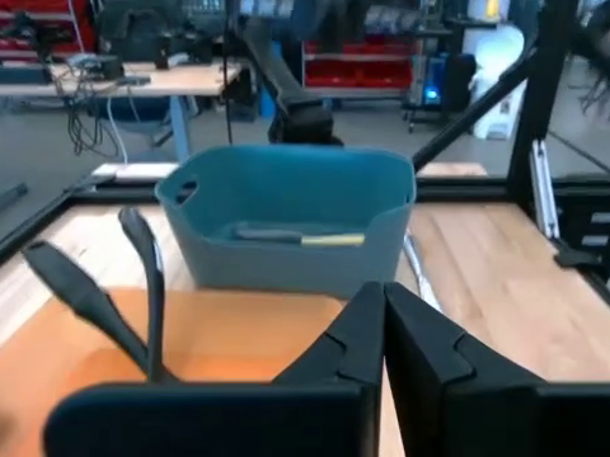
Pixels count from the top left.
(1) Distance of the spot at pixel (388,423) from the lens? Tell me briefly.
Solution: Depth: 319 millimeters.
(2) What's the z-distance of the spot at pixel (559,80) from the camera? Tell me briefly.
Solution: Approximately 554 millimeters.
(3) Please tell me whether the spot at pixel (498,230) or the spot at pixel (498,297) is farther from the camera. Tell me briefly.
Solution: The spot at pixel (498,230) is farther.
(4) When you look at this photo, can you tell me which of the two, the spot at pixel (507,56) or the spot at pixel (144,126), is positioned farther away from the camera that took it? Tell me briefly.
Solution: The spot at pixel (507,56), by depth.
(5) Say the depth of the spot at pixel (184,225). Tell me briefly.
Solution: Depth: 435 millimeters.
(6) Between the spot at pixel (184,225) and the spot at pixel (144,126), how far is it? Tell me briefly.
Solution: Looks like 2056 millimeters.
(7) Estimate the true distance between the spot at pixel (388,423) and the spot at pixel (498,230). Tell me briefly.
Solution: The distance is about 372 millimeters.
